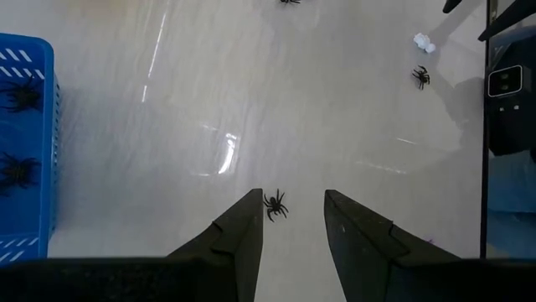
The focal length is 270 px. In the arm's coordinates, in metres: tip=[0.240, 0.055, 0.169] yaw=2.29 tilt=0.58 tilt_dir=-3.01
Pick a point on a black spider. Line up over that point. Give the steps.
Black spider: pixel (25, 96)
Going straight down, the gripper lands at: (222, 193)
Error right in the image ≈ -0.164 m
Error up in the image ≈ 0.080 m
Image right, in the arm's axes = (cos(yaw), sin(yaw)) = (cos(2.29), sin(2.29)) = (-0.659, 0.752)
Image up, in the arm's axes = (-sin(yaw), cos(yaw)) = (-0.752, -0.659)
Move = error right * image right + error up * image up = -0.164 * (-0.659, 0.752) + 0.080 * (-0.752, -0.659) = (0.048, -0.176) m
New position = tip + move = (0.240, 0.055) + (0.048, -0.176) = (0.288, -0.121) m
Length of the move = sqrt(0.048^2 + (-0.176)^2) = 0.182 m
Lined up before moving (within 0.02 m)? 0.182 >= 0.02, so no
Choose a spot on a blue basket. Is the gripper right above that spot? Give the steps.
Blue basket: pixel (28, 126)
Going straight down, the gripper lands at: (222, 193)
Error right in the image ≈ -0.161 m
Error up in the image ≈ 0.056 m
Image right, in the arm's axes = (cos(yaw), sin(yaw)) = (cos(2.29), sin(2.29)) = (-0.659, 0.752)
Image up, in the arm's axes = (-sin(yaw), cos(yaw)) = (-0.752, -0.659)
Move = error right * image right + error up * image up = -0.161 * (-0.659, 0.752) + 0.056 * (-0.752, -0.659) = (0.064, -0.158) m
New position = tip + move = (0.240, 0.055) + (0.064, -0.158) = (0.304, -0.103) m
Length of the move = sqrt(0.064^2 + (-0.158)^2) = 0.170 m
Lined up (within 0.02 m)? 0.170 >= 0.02, so no
